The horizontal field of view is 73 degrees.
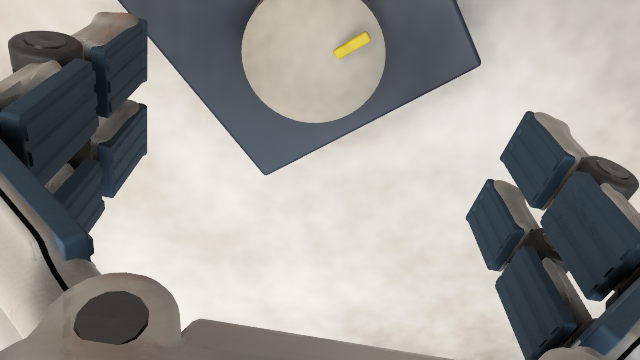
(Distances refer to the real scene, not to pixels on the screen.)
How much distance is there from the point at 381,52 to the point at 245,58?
0.166ft

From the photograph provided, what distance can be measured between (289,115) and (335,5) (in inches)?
1.84

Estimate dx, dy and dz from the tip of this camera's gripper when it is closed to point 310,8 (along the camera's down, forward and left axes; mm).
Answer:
(-42, 0, 6)

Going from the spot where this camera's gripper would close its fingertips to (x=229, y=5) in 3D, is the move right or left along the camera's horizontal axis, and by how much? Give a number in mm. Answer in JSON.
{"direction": "left", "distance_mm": 37}

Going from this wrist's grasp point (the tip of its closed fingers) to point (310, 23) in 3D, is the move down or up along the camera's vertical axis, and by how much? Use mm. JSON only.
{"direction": "up", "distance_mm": 37}

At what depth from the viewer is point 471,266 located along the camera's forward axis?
1.015 ft

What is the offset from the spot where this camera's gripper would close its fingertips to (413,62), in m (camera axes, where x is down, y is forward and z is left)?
(-0.031, 0.029, -0.035)

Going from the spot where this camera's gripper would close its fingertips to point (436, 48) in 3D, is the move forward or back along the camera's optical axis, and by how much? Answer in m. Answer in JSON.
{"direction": "forward", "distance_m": 0.025}

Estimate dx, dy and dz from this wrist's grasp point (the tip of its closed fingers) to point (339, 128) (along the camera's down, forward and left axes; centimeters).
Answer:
(-0.7, 4.7, -0.6)

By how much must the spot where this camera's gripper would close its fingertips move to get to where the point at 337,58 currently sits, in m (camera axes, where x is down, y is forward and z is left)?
(-0.026, 0.005, -0.003)

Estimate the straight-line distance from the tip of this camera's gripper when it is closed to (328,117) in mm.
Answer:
28

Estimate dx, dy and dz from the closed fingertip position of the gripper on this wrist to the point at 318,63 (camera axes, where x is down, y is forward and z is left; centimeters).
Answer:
(-2.5, 0.7, 0.3)

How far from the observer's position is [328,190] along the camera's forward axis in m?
0.272

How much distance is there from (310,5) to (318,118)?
4.4cm

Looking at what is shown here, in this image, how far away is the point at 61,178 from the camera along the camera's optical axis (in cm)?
10.6

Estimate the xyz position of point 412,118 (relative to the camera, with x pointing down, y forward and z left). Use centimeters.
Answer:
(-3.4, 24.2, -5.1)

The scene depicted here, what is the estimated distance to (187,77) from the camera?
183mm

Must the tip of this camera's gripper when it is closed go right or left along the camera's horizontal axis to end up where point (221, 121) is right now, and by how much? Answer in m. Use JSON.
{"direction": "left", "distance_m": 0.047}

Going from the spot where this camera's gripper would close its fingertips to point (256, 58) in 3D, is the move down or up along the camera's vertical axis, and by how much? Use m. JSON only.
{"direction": "up", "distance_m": 0.028}

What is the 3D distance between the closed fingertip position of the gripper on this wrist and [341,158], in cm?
11.1
